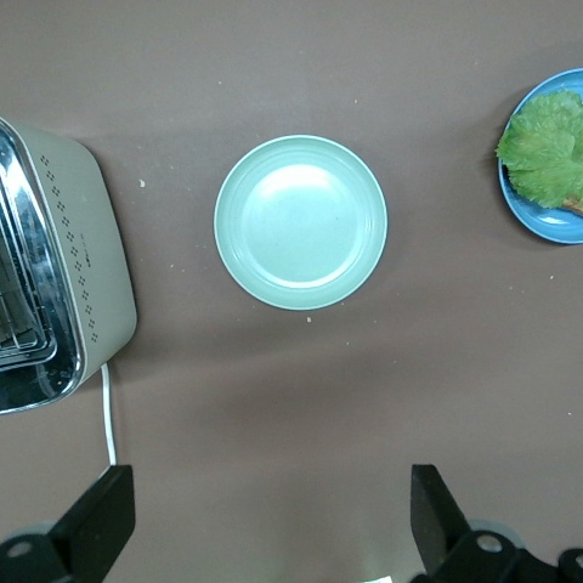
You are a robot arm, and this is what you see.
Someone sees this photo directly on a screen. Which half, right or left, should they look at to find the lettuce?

right

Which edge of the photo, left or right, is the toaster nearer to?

left

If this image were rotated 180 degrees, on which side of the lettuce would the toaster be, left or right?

right

